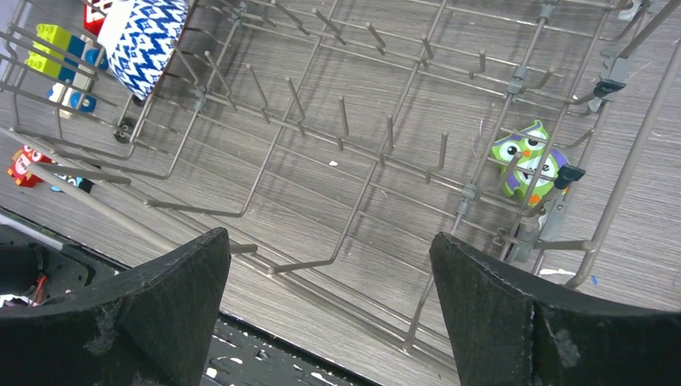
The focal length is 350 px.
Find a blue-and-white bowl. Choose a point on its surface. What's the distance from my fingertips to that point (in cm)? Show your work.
Where the fingertips would meet: at (329, 239), depth ≈ 14.9 cm
Blue-and-white bowl: at (143, 26), depth ≈ 32.3 cm
Forward = object depth − fingertip depth = 32.3 − 14.9 = 17.4 cm
Right of the fingertips ≈ -17.8 cm
Down from the fingertips ≈ -17.9 cm
Straight-line distance = √(forward² + right² + down²) = √(17.4² + (-17.8)² + (-17.9)²) = 30.7 cm
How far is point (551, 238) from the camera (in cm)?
23.9
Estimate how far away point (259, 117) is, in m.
0.384
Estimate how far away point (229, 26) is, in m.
0.442
